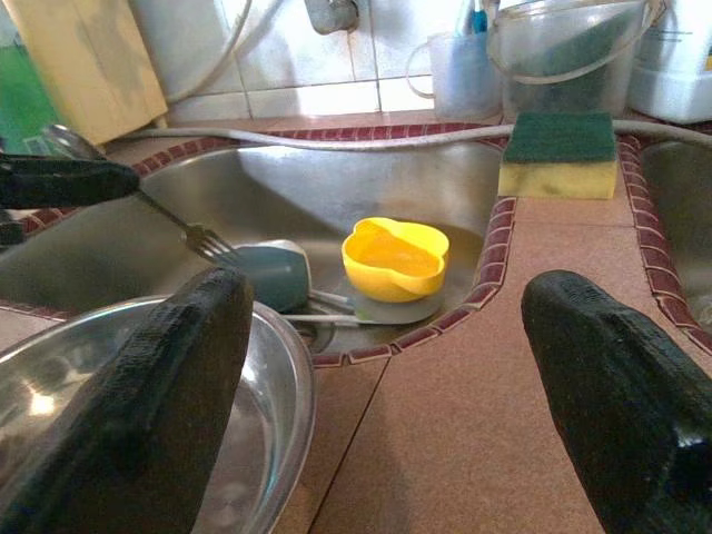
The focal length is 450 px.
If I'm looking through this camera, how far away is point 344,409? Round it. The distance from the camera to point 344,409 is 17cm.
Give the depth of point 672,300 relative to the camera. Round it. The distance between the lens and point 672,300 is 19cm.
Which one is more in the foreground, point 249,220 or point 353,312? Out of point 249,220 and point 353,312, closest to the camera is point 353,312.
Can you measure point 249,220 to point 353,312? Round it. The real-world distance between point 249,220 and point 353,312 is approximately 21cm.
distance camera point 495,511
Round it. The camera is separated from point 495,511 by 13cm.
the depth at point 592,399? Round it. The estimated depth of point 592,399 from the camera is 7cm.
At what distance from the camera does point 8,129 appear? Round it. From the look of it, point 8,129 is 42cm from the camera.
